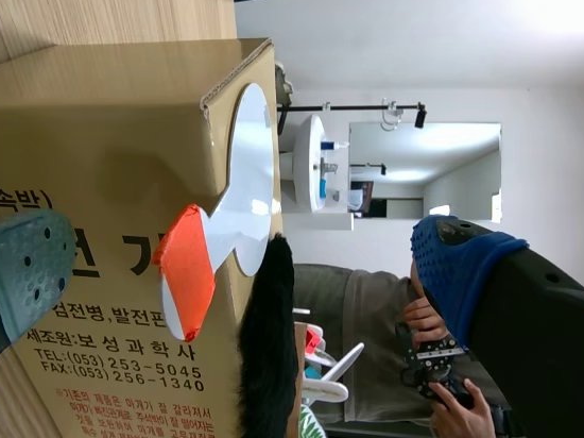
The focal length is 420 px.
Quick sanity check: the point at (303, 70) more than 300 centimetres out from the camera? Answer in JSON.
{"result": false}
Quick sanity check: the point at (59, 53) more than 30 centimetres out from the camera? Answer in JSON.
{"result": false}
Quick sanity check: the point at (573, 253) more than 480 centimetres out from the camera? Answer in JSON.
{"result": false}
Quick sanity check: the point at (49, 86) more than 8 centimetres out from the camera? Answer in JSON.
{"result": true}
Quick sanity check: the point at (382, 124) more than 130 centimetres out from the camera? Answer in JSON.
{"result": true}
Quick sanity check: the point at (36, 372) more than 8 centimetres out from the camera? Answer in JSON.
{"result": true}
